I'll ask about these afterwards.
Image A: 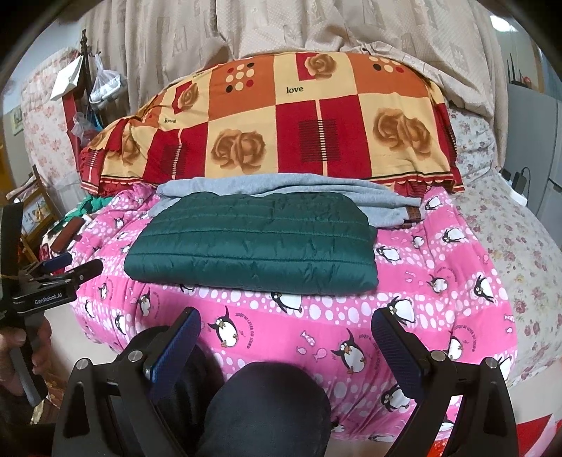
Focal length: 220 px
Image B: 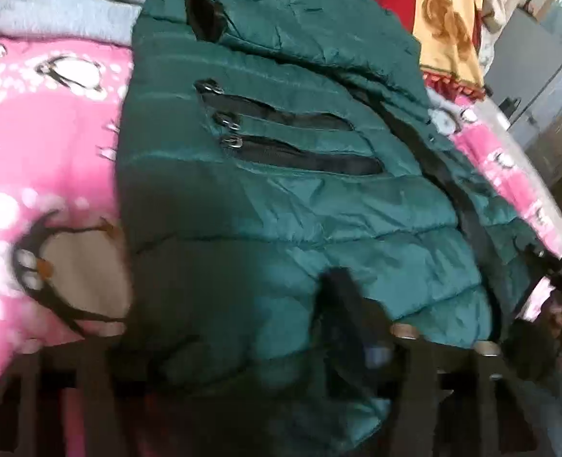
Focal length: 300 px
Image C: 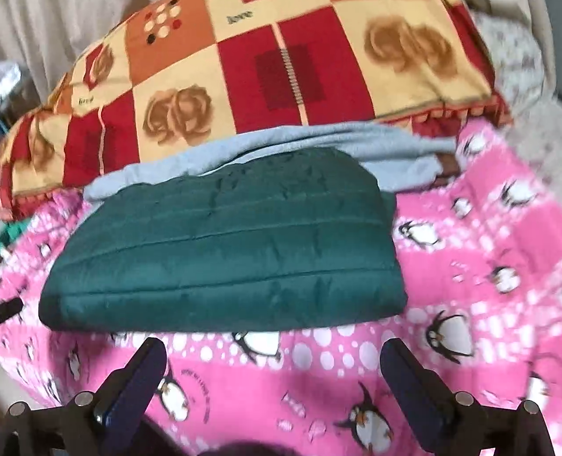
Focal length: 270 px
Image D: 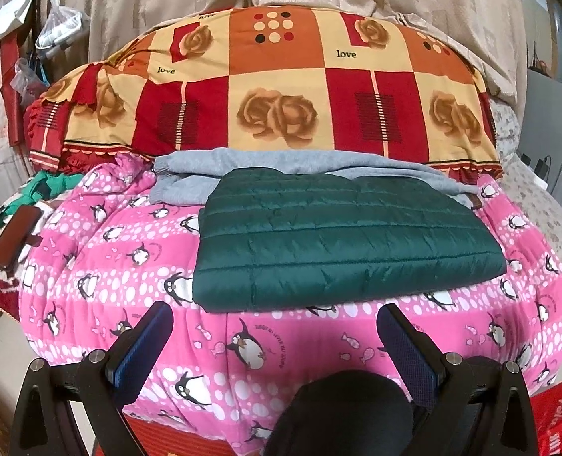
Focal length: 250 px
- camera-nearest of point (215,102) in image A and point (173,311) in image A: point (173,311) in image A
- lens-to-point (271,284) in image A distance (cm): 30.5
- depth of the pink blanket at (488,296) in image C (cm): 21.4
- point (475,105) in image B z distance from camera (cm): 66.4
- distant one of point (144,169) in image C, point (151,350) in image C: point (144,169) in image C
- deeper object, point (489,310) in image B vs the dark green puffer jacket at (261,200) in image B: point (489,310) in image B
